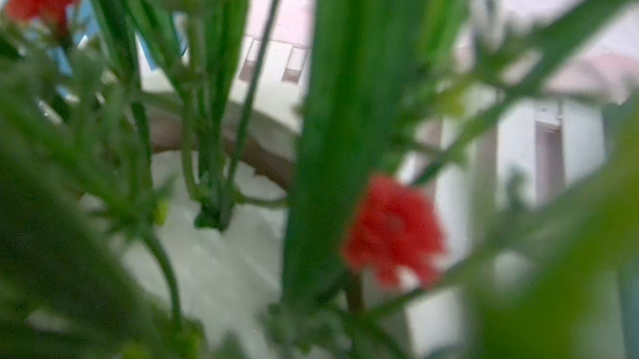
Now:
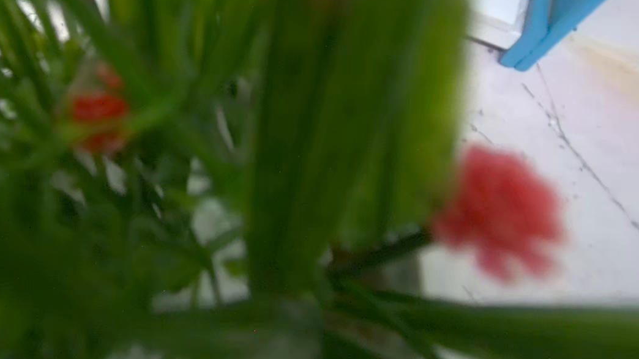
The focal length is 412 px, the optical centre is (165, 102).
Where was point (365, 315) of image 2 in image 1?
moved
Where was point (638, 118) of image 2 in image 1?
out of view
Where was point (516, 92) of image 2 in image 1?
out of view
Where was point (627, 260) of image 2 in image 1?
out of view
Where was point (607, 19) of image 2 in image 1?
out of view
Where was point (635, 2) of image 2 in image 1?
out of view
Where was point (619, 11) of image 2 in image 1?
out of view
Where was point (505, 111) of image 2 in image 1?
out of view
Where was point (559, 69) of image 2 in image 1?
out of view
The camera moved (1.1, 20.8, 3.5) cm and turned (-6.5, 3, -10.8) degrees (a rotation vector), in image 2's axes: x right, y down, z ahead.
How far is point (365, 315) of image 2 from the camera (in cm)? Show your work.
Same point in image 1: it moved, so can't triangulate
Estimated depth ~ 8.9 cm
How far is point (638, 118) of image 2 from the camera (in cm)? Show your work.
Same point in image 1: out of view, so can't triangulate
Estimated depth ~ 14.8 cm
